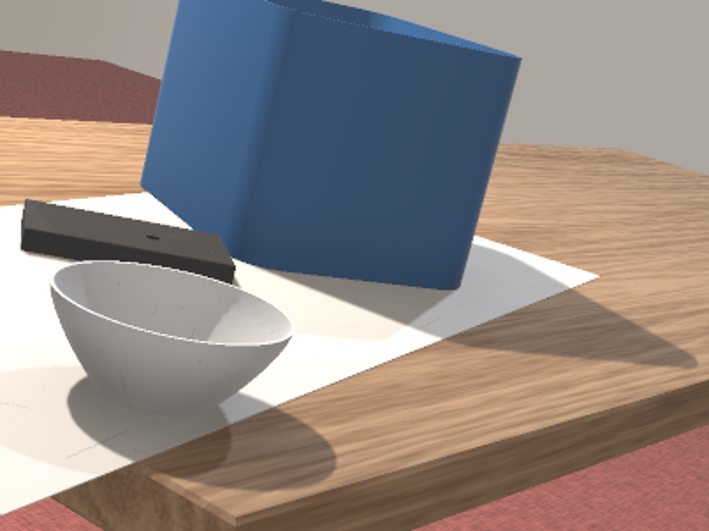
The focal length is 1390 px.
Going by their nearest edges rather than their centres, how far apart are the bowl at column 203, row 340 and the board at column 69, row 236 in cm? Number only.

12.9

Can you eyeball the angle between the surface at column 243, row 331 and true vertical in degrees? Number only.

31

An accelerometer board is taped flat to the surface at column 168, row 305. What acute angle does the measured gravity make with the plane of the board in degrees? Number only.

30

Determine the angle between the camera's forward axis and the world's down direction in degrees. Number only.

78

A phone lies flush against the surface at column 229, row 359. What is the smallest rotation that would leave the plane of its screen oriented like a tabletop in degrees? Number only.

68

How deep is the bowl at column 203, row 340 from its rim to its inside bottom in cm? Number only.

3.4

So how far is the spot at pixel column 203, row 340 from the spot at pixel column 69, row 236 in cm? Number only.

15.4

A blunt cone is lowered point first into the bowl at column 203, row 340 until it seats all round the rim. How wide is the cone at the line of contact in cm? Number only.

9.1

